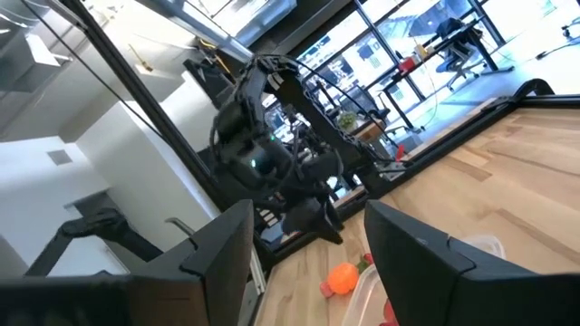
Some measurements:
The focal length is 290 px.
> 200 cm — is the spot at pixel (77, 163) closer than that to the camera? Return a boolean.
false
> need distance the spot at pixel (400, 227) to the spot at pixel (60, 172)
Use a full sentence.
The real-world distance between the spot at pixel (400, 227) and the spot at pixel (60, 172) is approximately 4189 mm.
